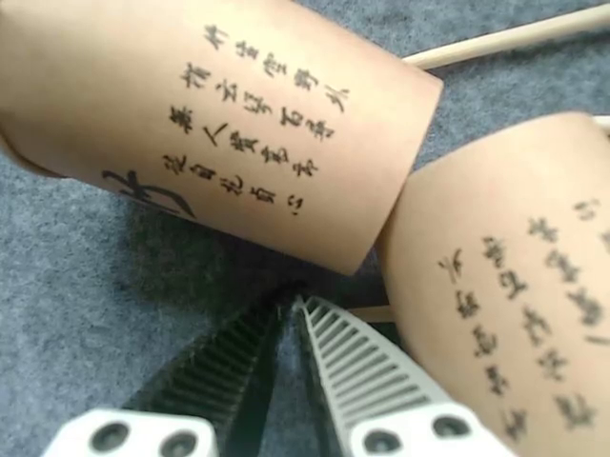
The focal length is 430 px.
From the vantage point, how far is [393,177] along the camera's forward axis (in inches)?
3.21

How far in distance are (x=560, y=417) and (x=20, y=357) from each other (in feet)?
0.529

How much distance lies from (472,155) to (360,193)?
0.021 m

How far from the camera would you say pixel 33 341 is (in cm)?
14.8

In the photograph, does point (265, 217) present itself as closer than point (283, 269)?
Yes

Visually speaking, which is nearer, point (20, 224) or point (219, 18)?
point (219, 18)

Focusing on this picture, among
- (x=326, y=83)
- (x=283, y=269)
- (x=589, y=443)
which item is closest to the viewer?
(x=589, y=443)

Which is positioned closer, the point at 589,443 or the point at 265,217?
the point at 589,443

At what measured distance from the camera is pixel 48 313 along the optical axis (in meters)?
0.149

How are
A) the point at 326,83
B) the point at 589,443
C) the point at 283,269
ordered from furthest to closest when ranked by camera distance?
the point at 283,269 → the point at 326,83 → the point at 589,443

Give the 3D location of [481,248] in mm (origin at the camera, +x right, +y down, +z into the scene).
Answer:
(31, 4, 76)

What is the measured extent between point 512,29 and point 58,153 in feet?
0.418

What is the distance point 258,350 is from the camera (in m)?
0.100

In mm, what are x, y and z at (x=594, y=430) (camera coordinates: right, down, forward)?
(41, 29, 61)

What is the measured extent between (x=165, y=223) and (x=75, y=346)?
0.169ft

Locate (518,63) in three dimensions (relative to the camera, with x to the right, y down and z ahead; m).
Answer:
(0.066, -0.051, 0.133)

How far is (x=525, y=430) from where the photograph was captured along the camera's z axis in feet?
0.219

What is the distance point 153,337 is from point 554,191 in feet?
0.403

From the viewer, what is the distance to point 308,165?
8.2 cm

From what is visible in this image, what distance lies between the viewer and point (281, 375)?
0.135 metres

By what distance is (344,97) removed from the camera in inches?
3.21

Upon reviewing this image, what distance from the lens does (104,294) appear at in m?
0.146
